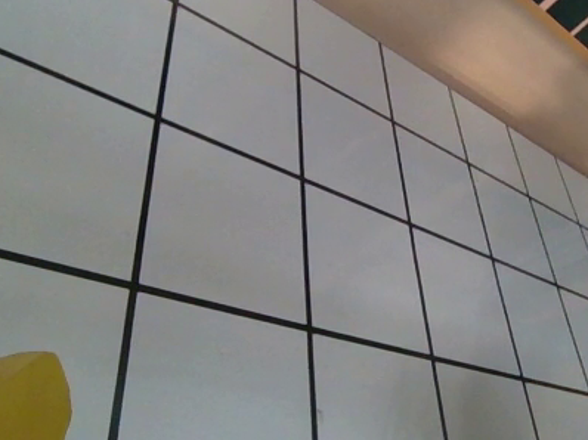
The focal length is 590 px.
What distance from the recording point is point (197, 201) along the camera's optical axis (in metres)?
0.32

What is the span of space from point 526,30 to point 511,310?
29.0 cm

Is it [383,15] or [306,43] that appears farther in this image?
[383,15]

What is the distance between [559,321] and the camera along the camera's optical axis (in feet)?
1.65

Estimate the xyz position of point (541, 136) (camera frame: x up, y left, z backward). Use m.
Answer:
(0.103, -0.308, -0.697)

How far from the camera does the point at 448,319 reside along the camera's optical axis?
1.324 ft

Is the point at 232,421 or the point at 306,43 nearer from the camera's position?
the point at 232,421

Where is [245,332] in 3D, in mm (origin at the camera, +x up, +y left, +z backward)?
(-55, 23, -297)

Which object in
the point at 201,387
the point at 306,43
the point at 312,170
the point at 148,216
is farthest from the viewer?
the point at 306,43

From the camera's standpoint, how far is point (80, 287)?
0.26 meters

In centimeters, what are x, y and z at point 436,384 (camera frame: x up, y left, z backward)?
(-10.2, -8.9, -36.7)

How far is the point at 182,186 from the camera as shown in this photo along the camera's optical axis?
313mm

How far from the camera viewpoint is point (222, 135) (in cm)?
34.8

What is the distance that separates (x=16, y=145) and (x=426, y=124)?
0.35 meters

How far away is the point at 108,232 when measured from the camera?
0.28m

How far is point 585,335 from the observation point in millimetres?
521

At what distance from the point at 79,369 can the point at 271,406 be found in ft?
0.30

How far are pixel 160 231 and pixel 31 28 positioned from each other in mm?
122

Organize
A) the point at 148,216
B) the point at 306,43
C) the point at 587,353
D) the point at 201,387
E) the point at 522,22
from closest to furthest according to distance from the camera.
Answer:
the point at 201,387 < the point at 148,216 < the point at 306,43 < the point at 587,353 < the point at 522,22

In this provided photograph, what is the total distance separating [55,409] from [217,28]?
335 mm

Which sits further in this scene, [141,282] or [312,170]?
[312,170]

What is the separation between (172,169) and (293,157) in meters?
0.09

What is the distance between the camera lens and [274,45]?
1.390 ft
